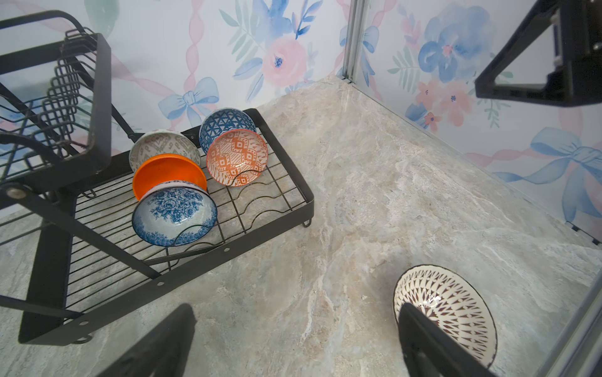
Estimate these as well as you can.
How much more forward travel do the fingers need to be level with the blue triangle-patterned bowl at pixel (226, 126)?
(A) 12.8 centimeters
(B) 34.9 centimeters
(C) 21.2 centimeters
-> B
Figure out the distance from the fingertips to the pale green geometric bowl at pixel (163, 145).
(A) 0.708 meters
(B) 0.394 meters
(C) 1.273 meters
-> B
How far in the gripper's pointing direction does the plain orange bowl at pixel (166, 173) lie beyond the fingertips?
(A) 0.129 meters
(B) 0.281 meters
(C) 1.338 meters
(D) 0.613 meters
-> B
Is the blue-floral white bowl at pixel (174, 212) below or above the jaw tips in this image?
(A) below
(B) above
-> B
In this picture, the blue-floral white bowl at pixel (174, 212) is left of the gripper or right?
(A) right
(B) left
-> B
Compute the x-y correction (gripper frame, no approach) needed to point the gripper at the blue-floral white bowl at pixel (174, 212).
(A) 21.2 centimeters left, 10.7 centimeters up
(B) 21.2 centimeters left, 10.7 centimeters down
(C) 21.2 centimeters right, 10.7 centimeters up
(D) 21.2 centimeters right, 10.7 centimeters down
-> B
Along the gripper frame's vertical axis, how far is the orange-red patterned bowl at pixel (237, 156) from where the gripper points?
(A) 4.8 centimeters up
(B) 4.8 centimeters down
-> B
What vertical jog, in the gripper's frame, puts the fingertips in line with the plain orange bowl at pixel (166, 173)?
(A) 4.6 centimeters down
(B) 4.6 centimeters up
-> A
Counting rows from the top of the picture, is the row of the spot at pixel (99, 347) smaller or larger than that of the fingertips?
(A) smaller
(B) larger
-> B
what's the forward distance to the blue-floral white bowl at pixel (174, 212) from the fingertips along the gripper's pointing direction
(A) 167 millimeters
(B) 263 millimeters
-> B
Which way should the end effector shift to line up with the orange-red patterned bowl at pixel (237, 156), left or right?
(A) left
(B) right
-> A
